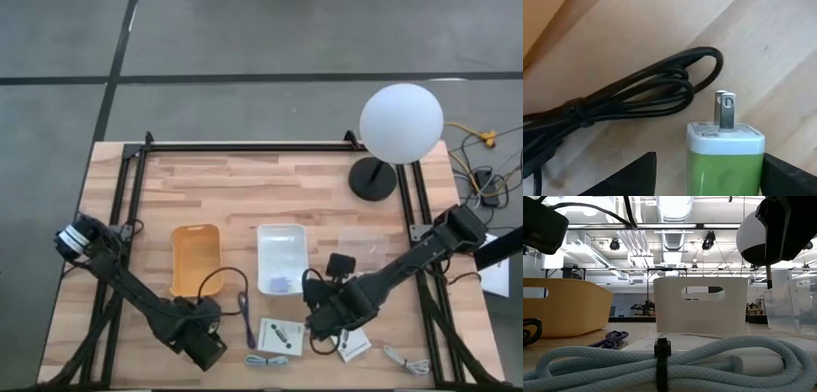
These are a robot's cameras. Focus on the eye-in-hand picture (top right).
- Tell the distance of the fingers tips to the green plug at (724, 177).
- The fingertips are 1.7 cm from the green plug at (724, 177).
